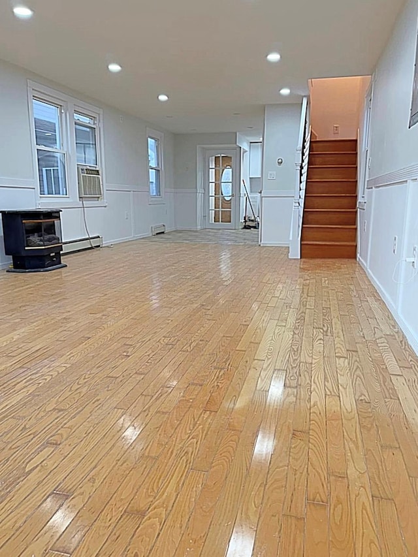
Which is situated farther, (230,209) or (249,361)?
(230,209)

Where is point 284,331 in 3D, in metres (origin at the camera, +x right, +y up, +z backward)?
(0.50, -0.35, -2.82)

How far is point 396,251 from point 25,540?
293 centimetres

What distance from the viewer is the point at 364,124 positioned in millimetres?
6141

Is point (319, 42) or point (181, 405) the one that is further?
point (319, 42)

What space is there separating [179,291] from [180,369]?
1.81 meters

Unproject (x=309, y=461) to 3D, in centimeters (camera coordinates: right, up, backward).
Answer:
(34, -62, -144)

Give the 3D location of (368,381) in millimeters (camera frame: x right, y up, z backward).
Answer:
(770, -496, -2061)

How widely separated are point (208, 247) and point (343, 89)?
430 centimetres

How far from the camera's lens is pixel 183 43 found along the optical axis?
4.43 m

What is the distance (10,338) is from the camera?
105 inches

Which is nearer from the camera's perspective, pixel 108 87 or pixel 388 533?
pixel 388 533

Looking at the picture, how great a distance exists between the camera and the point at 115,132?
7738 mm

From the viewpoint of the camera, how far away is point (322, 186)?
691cm

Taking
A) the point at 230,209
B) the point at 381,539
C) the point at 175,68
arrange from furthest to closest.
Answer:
the point at 230,209
the point at 175,68
the point at 381,539

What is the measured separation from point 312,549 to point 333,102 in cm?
892

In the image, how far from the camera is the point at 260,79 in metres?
5.77

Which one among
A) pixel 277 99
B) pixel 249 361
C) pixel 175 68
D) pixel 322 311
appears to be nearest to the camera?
pixel 249 361

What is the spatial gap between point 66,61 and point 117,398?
452 centimetres

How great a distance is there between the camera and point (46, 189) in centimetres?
596

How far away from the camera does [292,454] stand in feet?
4.85

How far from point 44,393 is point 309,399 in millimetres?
1193

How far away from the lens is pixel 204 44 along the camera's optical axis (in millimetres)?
4461
